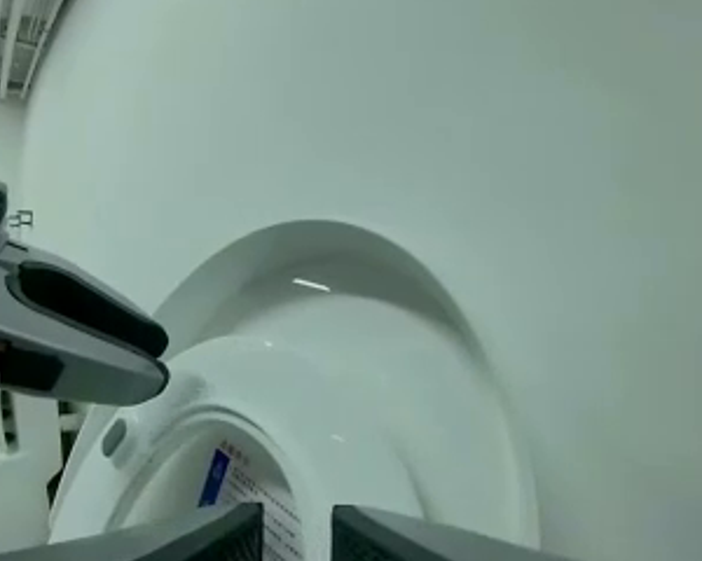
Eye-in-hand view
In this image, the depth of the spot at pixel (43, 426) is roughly 68.6 cm.
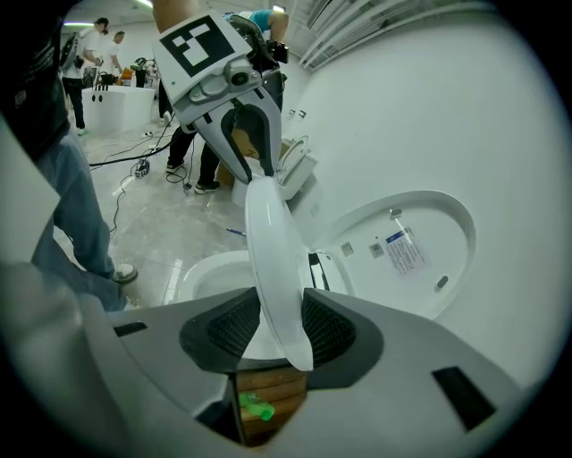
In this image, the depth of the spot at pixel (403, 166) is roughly 47.4 cm.
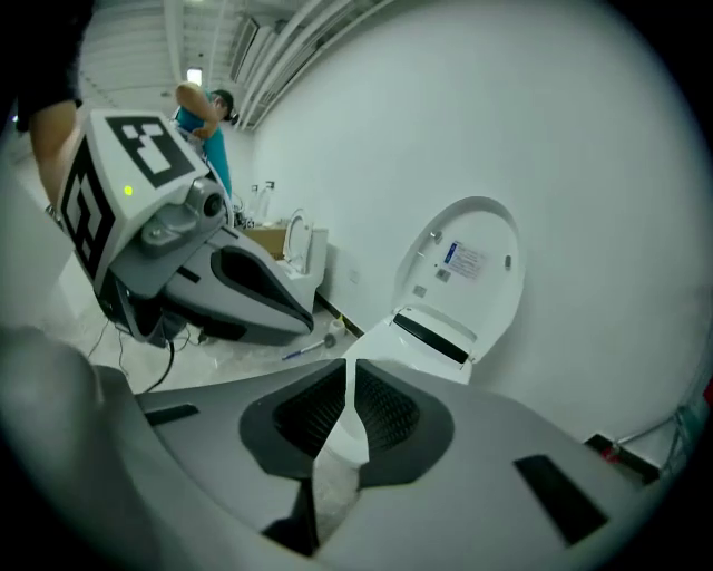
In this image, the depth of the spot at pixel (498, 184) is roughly 46.6 cm.
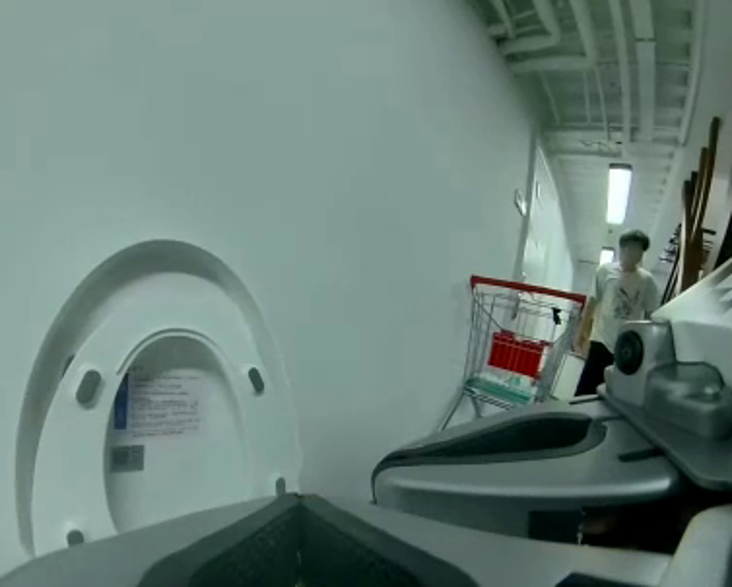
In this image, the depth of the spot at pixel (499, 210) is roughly 152.2 cm.
